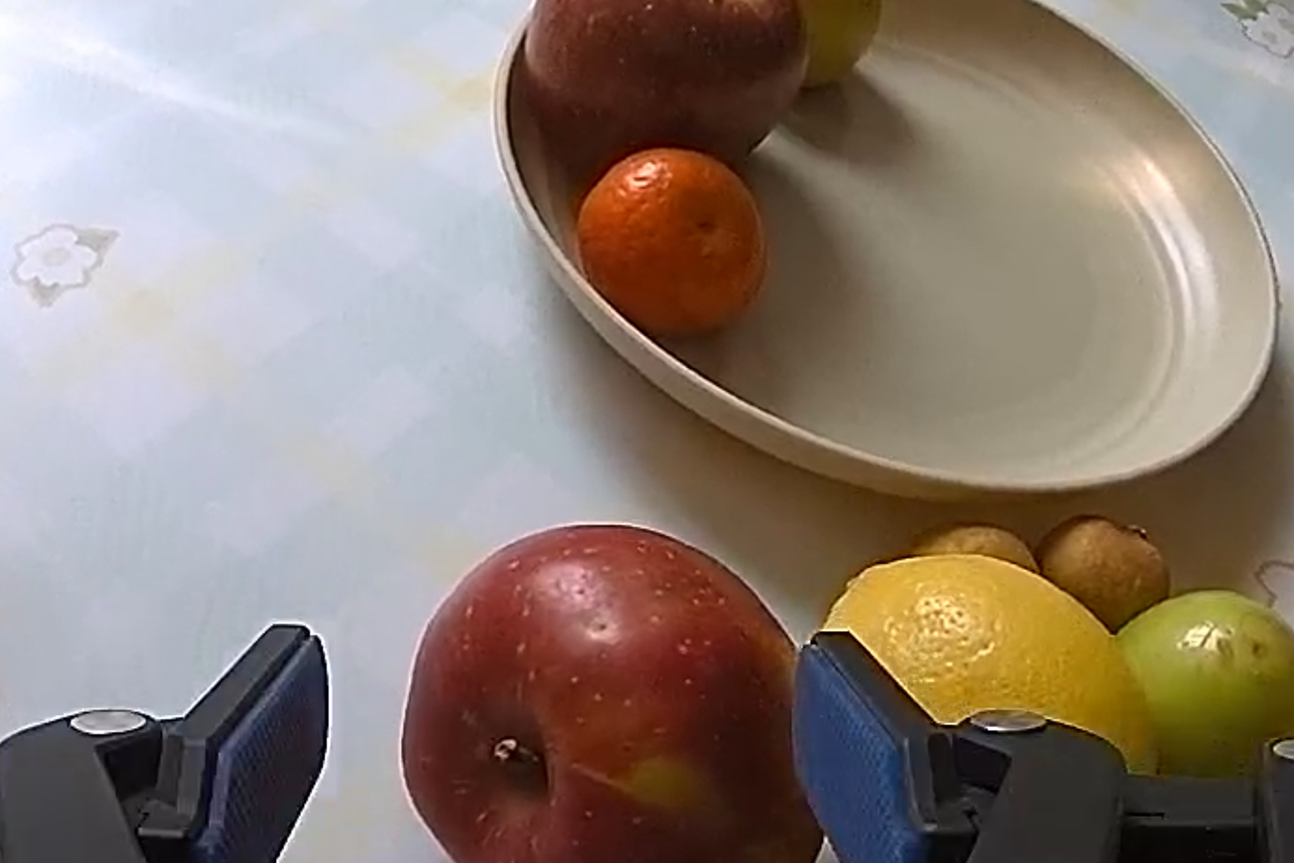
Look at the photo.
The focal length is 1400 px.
[request] Does the small orange at (667, 232) measure less than 7.7 cm from side to side? Yes or no?
[reply] yes
[request] Which one is less deep in the scene, the small orange at (667, 232) or the apple at (594, 712)?
[reply] apple
[request] So which is further, the large lemon at (977, 636) or the plate at (1020, 273)?
[reply] plate
